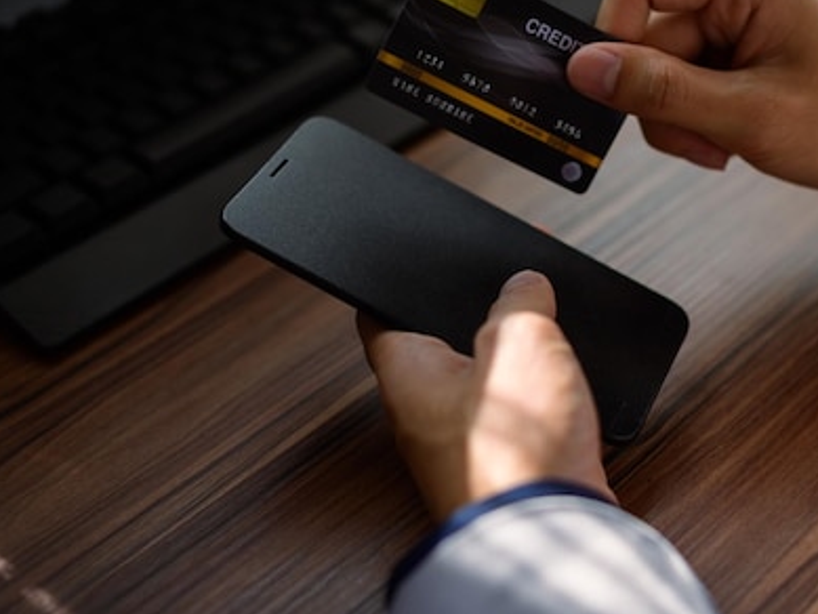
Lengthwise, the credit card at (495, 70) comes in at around 9 centimeters.
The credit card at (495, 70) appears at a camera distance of 77 centimeters.
